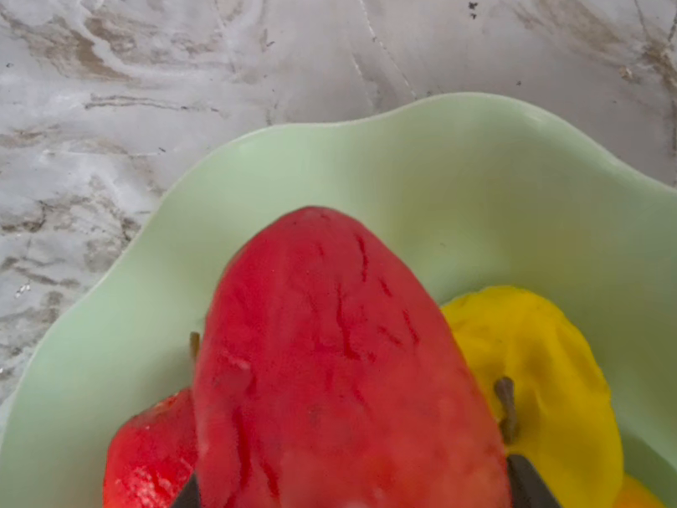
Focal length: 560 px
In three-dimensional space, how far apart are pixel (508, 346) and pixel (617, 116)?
11.4 centimeters
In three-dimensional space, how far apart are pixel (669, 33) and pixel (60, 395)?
23.8 centimeters
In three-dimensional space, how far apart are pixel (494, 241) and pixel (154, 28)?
15.6 centimeters
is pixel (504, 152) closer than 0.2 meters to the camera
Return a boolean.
true
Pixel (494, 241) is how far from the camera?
17.2 centimeters
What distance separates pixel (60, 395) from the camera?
16.5 centimeters
